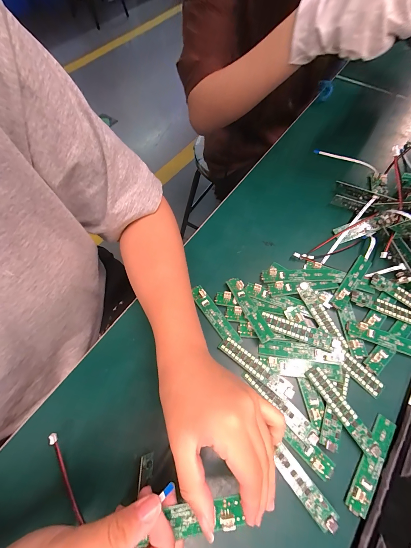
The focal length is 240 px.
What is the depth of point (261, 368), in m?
0.25
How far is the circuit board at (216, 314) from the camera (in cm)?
27.9
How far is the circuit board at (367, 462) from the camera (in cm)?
21.4
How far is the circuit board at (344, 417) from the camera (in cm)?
23.1
